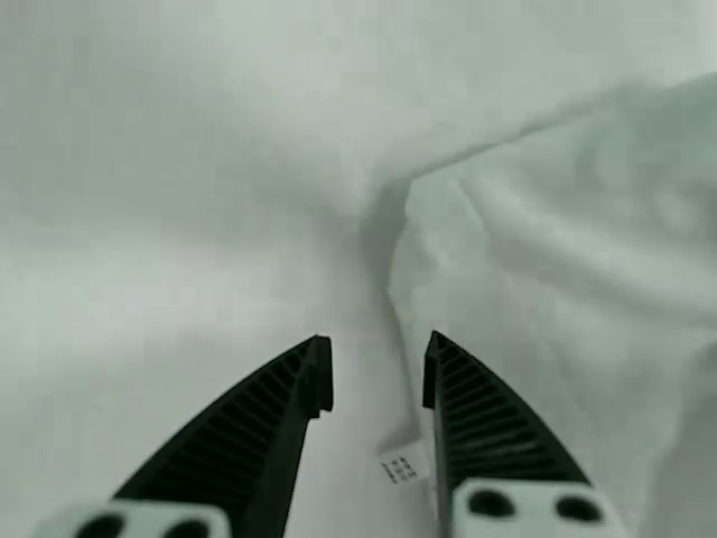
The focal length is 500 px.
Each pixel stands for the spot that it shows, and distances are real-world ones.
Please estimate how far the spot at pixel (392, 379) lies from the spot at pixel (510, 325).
About 0.046 metres.

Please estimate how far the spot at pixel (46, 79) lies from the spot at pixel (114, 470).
About 0.124 metres.

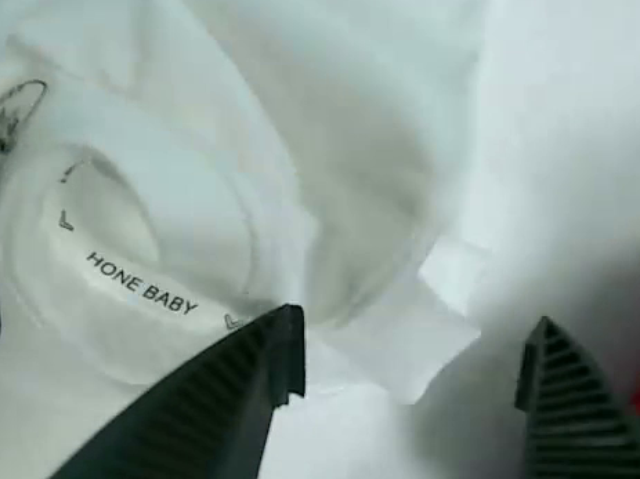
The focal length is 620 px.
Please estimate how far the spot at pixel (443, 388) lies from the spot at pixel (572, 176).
About 0.073 metres.

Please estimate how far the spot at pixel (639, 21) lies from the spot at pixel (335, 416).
About 0.141 metres.

